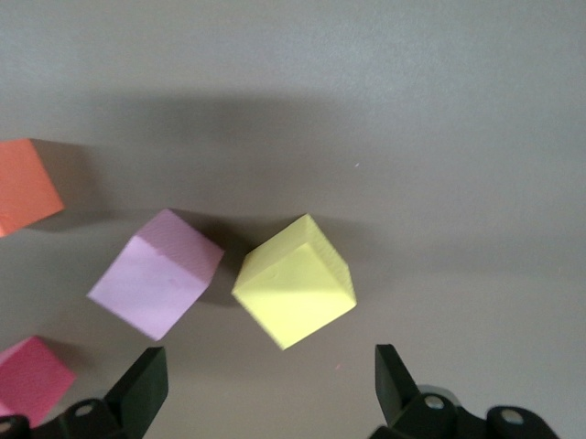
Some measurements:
[INFO] the pink block at pixel [35, 380] separation from fingertips (cm): 28
[INFO] lateral and vertical gripper move to the purple block at pixel [168, 262] (cm; use signs: + is right and up): (-7, 2)
[INFO] L/R of the yellow block at pixel [294, 283] w.r.t. gripper: right
[INFO] jaw alignment to the red block at pixel [29, 197] (cm; use signs: + is right and up): (-18, 7)
[INFO] wrist-cam vertical offset from the tool axis to the yellow block at pixel [294, 283] (cm; use signs: + is up): 1
